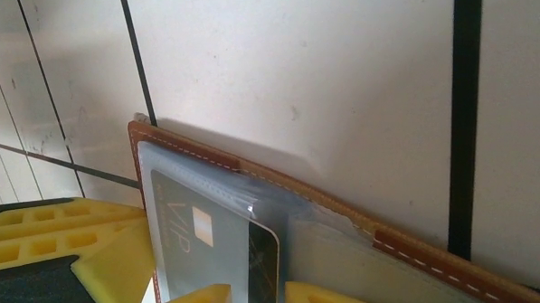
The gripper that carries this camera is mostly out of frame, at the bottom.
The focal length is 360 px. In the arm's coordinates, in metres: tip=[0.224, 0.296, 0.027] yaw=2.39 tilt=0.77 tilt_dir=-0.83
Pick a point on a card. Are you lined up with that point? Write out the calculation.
Card: pixel (265, 285)
Going straight down, the gripper lands at: (265, 295)
Offset right in the picture ≈ 0.000 m
Offset up in the picture ≈ 0.003 m
Picture right, in the arm's axes = (cos(yaw), sin(yaw)) = (cos(2.39), sin(2.39)) = (-0.731, 0.683)
Picture up, in the arm's axes = (-sin(yaw), cos(yaw)) = (-0.683, -0.731)
Move = offset right × picture right + offset up × picture up = 0.000 × (-0.731, 0.683) + 0.003 × (-0.683, -0.731) = (-0.002, -0.002) m
New position = tip + move = (0.224, 0.296) + (-0.002, -0.002) = (0.222, 0.294) m
Distance to move = √((-0.002)² + (-0.002)²) = 0.003 m
Lined up (within 0.02 m)? 0.003 < 0.02, so yes
